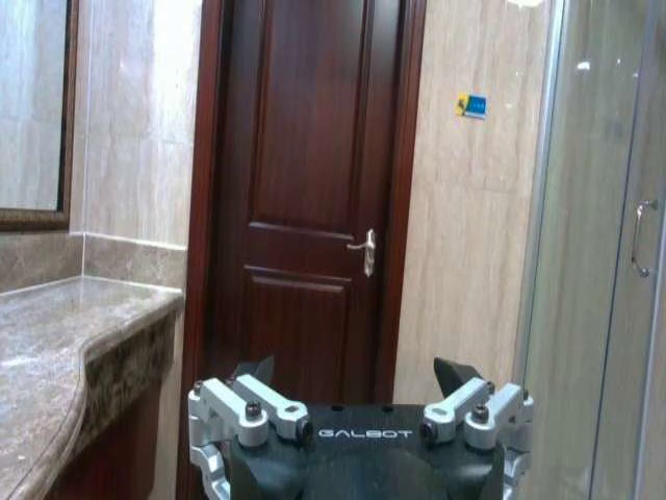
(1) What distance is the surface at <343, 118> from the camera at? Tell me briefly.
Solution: The surface at <343, 118> sits 1.39 meters from the camera.
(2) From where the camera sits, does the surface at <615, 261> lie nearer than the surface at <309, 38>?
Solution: Yes
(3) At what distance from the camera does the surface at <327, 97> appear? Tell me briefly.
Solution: The z-distance from the camera to the surface at <327, 97> is 1.38 meters.
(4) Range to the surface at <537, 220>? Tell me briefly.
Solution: The surface at <537, 220> has a depth from the camera of 1.35 meters.
